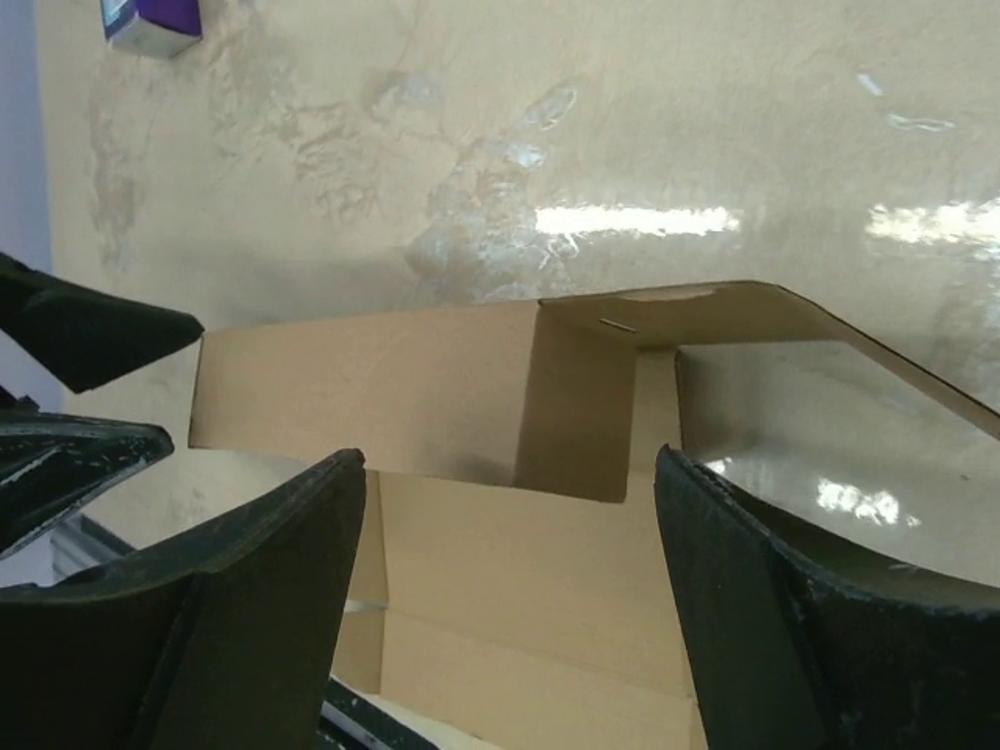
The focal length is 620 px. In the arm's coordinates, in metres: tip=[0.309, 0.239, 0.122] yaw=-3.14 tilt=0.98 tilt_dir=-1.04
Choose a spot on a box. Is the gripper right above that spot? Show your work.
Box: pixel (161, 30)
Spot straight below the gripper: (532, 451)
Error right in the picture ≈ -0.323 m
Error up in the picture ≈ 0.221 m
Picture right, in the arm's axes = (cos(yaw), sin(yaw)) = (cos(-3.14), sin(-3.14)) = (-1.000, -0.002)
Picture up, in the arm's axes = (-sin(yaw), cos(yaw)) = (0.002, -1.000)
Move = error right · picture right + error up · picture up = -0.323 · (-1.000, -0.002) + 0.221 · (0.002, -1.000) = (0.323, -0.220) m
New position = tip + move = (0.309, 0.239) + (0.323, -0.220) = (0.632, 0.019) m
Length of the move = √(0.323² + (-0.220)²) = 0.391 m
Lined up (within 0.02 m)? 0.391 ≥ 0.02, so no
